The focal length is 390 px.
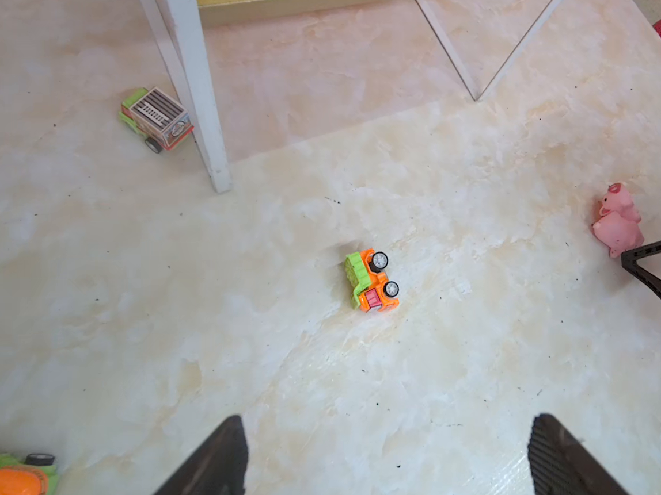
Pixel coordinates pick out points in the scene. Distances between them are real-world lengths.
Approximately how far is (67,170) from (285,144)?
0.16 metres

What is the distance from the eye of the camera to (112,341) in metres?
0.28

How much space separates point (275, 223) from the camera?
32.3cm

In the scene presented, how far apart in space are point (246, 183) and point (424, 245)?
0.525ft

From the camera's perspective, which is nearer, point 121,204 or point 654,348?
point 121,204

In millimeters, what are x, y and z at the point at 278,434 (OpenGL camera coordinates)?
(-32, -117, -281)

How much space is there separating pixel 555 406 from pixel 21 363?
38.1 centimetres

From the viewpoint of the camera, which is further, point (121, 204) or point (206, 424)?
point (121, 204)

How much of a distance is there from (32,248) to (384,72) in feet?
1.05

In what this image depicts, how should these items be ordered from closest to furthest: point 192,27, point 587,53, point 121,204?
point 192,27, point 121,204, point 587,53

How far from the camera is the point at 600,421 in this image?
313 millimetres

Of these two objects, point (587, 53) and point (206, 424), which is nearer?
point (206, 424)

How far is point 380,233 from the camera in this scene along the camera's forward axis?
334mm

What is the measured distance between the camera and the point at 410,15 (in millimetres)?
419

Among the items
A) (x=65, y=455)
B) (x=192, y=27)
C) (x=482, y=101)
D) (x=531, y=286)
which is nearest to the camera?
(x=192, y=27)

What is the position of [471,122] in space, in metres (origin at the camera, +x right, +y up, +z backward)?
(0.153, 0.127, -0.388)

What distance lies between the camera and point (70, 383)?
0.901 feet

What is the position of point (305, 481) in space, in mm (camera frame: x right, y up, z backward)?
(-14, -143, -275)

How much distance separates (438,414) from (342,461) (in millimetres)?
77

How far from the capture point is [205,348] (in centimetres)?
29.0

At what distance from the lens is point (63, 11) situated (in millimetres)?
351

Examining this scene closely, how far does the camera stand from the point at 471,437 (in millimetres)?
296

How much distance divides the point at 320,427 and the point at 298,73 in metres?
0.29
